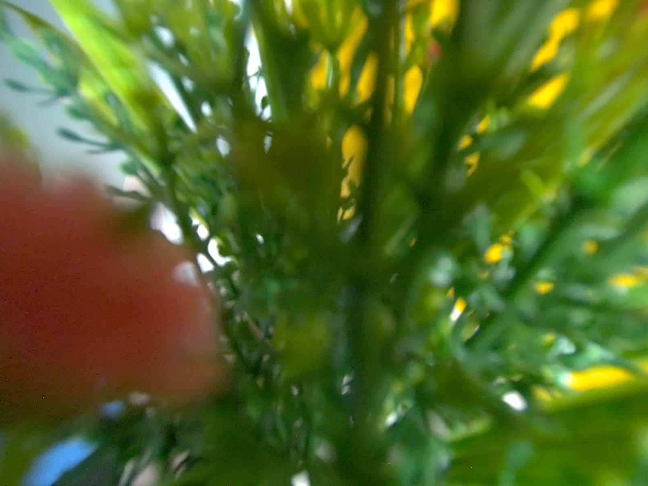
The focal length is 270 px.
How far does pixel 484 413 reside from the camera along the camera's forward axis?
7.1 cm

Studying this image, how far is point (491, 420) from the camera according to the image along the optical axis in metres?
0.070

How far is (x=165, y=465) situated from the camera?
83 mm

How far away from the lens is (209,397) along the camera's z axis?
0.123 meters

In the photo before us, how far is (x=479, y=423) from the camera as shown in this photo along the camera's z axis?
0.234ft

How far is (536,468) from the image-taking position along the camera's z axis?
5.8 centimetres

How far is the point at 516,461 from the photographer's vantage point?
0.062 m
